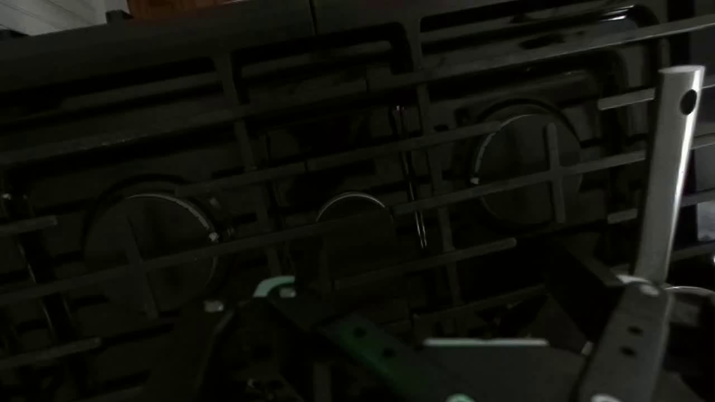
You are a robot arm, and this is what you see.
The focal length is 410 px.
Q: Please report the distance between the lens and the surface at (328,20).
A: 311 mm
Q: Taking depth into account, what's the distance between the surface at (659,29) and the surface at (328,20)?
A: 278 mm
Q: the surface at (542,77) or the surface at (659,29) nearer to camera
A: the surface at (659,29)
Q: Next, the distance between the surface at (542,77) and the surface at (363,287).
A: 266 mm
Q: Tell me the distance from the viewpoint to the surface at (144,182).
A: 368 mm
